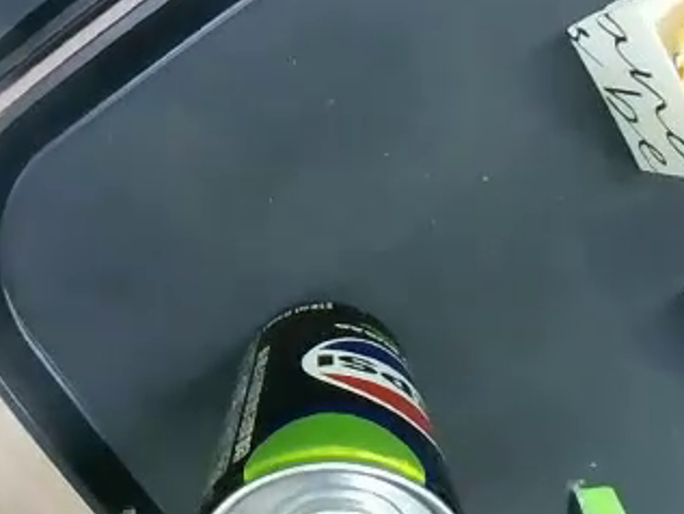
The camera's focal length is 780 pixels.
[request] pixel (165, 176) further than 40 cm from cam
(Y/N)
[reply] N.
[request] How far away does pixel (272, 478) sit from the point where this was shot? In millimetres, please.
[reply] Depth: 115 mm.
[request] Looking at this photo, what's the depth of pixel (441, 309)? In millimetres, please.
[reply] Close to 238 mm.
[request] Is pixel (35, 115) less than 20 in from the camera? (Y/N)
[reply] Y.
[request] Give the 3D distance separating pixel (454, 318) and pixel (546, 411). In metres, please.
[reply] I'd say 0.045 m.
